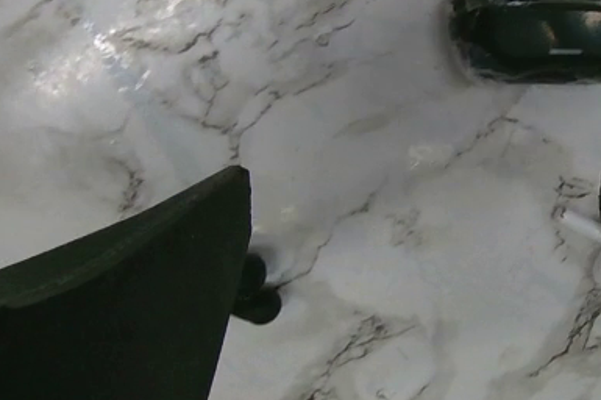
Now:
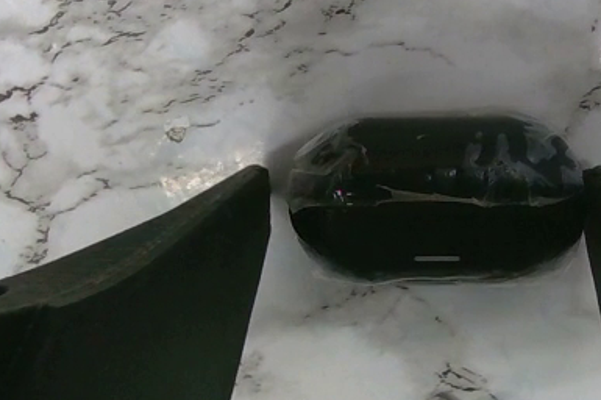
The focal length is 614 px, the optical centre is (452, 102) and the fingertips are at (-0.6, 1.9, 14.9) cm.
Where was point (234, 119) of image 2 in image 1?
[364, 16]
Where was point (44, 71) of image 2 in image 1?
[219, 15]
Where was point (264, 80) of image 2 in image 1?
out of view
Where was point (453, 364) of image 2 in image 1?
[565, 177]
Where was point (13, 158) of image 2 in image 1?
[204, 93]
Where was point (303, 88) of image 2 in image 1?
out of view
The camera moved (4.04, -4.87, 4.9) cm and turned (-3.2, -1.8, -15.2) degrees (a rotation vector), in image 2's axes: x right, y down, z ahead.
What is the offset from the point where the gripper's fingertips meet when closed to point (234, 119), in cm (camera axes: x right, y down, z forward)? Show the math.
Same point in image 1: (364, 16)
Lens distortion: small
Without the rotation = (364, 16) rotated by (3.2, 1.8, 15.2) degrees = (413, -36)
Parallax in x = 413 − 234 = 179 px
Pixels from centre = 413 − 452 = -39 px
Depth = (focal length × move right − pixels from centre × move ahead) ÷ parallax = (614 × 4.04 − (-39) × 4.9) ÷ 179 = (2480.56 − (-191.1)) ÷ 179 = 2671.66 ÷ 179 = 14.9 cm
Right of the camera = (x − centre x) × depth ÷ focal length = (234 − 452) × 14.9 ÷ 614 = -5.3 cm
Down from the camera = (y − centre y) × depth ÷ focal length = (119 − 102) × 14.9 ÷ 614 = 0.4 cm
From the fingertips = (right, down, depth) − fingertips = (-5.3, 0.4, 14.9) − (-0.6, 1.9, 14.9) = (-4.7, -1.5, 0.0) cm
Would closing now pinch that exact spot? maybe
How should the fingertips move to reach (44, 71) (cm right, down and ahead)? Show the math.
Same point in image 1: (219, 15)
Lens distortion: small
Without the rotation = (219, 15) rotated by (3.2, 1.8, 15.2) degrees = (273, -75)
Parallax in x = 273 − 44 = 229 px
Pixels from centre = 273 − 452 = -179 px
Depth = (focal length × move right − pixels from centre × move ahead) ÷ parallax = (614 × 4.04 − (-179) × 4.9) ÷ 229 = (2480.56 − (-877.1)) ÷ 229 = 3357.66 ÷ 229 = 14.7 cm
Right of the camera = (x − centre x) × depth ÷ focal length = (44 − 452) × 14.7 ÷ 614 = -9.8 cm
Down from the camera = (y − centre y) × depth ÷ focal length = (71 − 102) × 14.7 ÷ 614 = -0.7 cm
From the fingertips = (right, down, depth) − fingertips = (-9.8, -0.7, 14.7) − (-0.6, 1.9, 14.9) = (-9.2, -2.6, -0.2) cm
Would closing now pinch that exact spot? no
